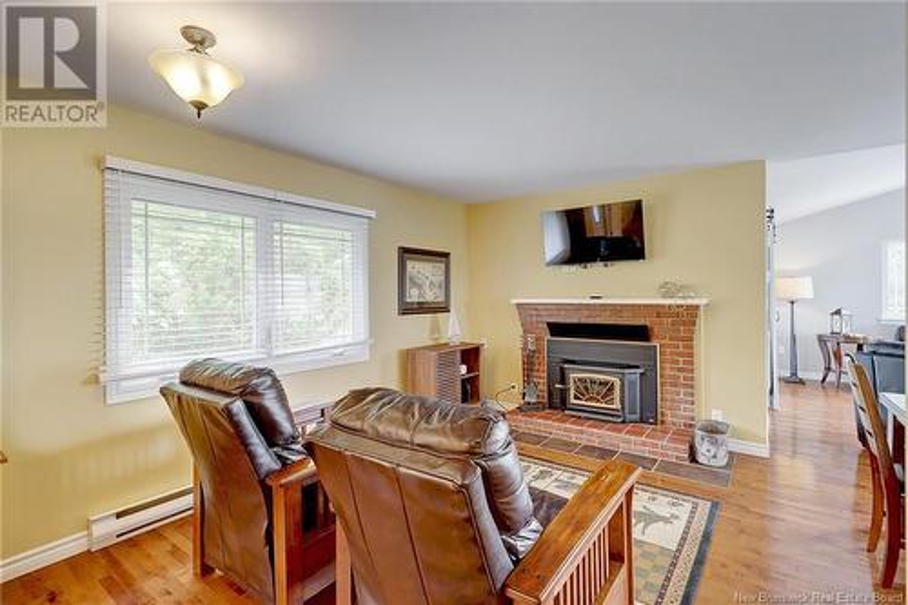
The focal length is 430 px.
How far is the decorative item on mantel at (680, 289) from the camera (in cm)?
367.7
